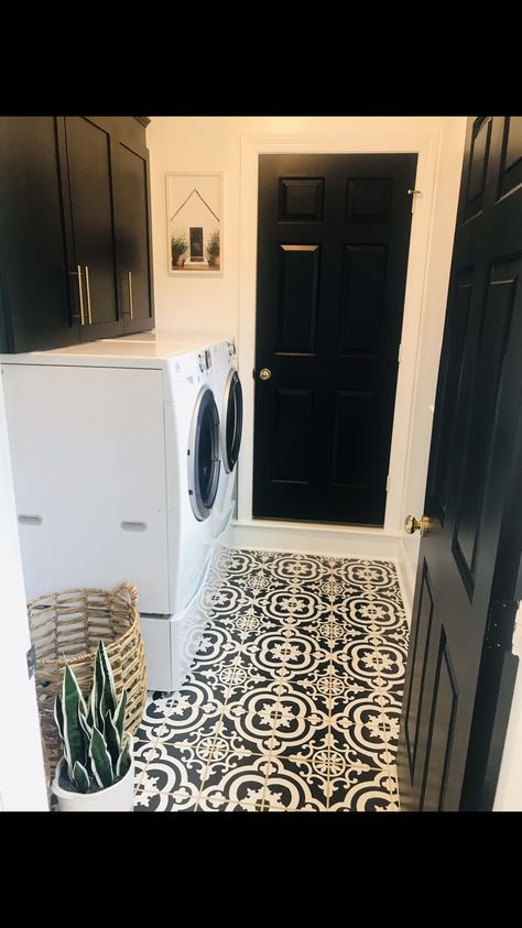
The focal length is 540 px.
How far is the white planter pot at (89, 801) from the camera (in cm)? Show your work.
Endpoints: (52, 786), (134, 786)
Physical span ≈ 19.6 cm
Apparent span = 134 - 52 = 82 px
Distance = focal length × physical span / apparent span = 540 × 19.6 / 82 = 129.1 cm
